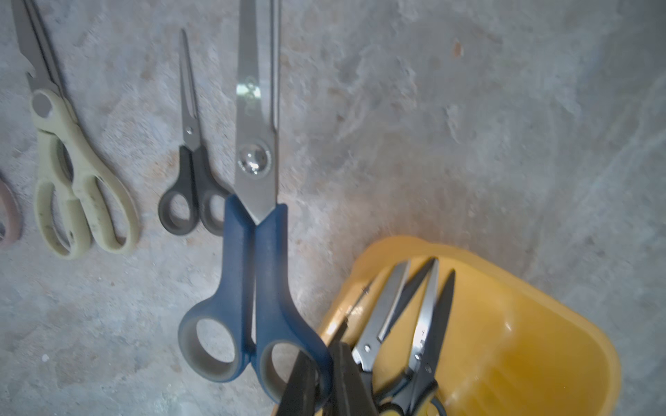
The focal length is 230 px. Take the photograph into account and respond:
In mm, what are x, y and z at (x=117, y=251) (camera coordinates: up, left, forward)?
(-29, 178, 198)

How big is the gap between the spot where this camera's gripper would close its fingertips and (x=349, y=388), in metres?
0.028

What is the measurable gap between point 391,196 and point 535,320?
0.135m

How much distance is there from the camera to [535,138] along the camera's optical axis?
16.8 cm

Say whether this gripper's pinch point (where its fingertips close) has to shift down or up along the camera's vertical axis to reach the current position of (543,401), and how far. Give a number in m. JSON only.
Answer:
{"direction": "down", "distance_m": 0.067}

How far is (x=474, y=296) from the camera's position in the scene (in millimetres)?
189

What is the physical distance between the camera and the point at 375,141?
0.177m

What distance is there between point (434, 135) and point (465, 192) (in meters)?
0.048

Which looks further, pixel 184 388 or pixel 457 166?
pixel 184 388

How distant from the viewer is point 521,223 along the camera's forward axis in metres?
0.180

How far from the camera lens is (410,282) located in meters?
0.186

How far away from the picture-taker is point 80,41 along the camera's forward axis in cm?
17.8

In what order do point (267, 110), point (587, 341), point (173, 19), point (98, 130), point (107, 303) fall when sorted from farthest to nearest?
point (107, 303) → point (98, 130) → point (173, 19) → point (587, 341) → point (267, 110)

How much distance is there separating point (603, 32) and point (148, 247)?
37.2 cm

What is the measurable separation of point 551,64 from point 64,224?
0.389 metres

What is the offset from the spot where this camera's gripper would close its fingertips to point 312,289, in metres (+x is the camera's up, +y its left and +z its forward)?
(-0.011, 0.013, 0.108)

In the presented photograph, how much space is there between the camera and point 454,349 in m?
0.200

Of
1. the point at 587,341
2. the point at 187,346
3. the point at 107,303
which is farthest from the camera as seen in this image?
the point at 107,303

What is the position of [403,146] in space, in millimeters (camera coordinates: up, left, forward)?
(48, -59, 176)

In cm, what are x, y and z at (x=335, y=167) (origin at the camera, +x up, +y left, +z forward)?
(3.4, -0.7, 18.3)

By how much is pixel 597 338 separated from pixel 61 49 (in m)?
0.407

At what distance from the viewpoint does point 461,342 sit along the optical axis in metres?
0.199

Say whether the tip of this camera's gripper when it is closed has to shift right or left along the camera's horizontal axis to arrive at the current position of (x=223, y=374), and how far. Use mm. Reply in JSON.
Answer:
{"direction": "left", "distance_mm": 44}

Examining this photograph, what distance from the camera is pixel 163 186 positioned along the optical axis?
0.196 metres

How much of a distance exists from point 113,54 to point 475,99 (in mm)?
272

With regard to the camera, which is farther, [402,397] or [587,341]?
[402,397]

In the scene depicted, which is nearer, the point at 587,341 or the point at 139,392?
the point at 587,341
